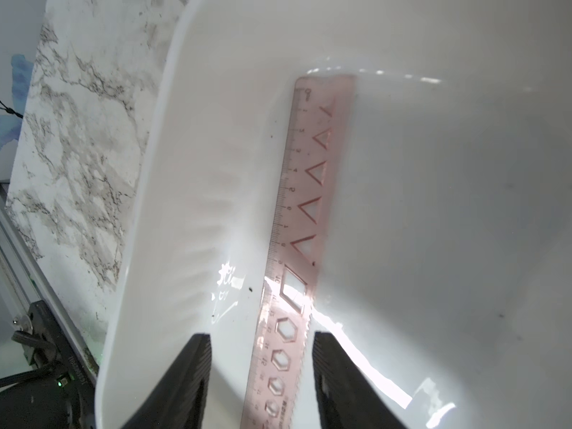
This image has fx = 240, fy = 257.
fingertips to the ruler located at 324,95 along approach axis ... 7 cm
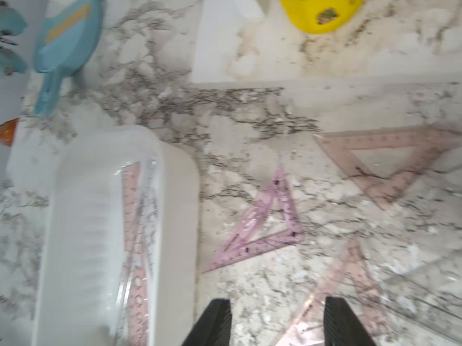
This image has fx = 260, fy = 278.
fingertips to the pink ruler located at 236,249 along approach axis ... 13 cm
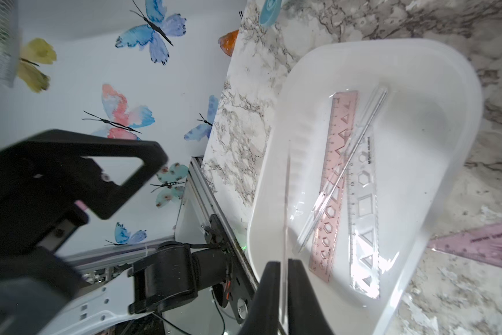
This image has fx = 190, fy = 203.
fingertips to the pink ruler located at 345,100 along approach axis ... 17 cm
